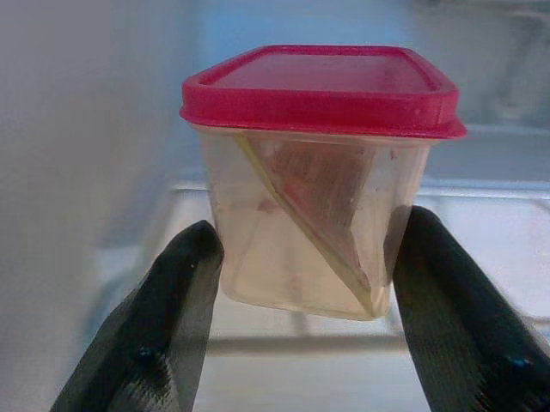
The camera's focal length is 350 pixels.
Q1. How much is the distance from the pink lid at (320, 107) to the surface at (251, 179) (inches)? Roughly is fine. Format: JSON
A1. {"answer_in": 1}

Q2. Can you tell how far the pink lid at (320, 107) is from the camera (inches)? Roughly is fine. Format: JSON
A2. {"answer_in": 3}

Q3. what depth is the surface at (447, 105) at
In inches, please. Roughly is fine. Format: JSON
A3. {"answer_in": 3}

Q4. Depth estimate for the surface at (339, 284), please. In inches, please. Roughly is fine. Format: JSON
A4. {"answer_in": 4}

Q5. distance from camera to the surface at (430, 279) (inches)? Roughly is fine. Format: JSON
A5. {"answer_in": 3}

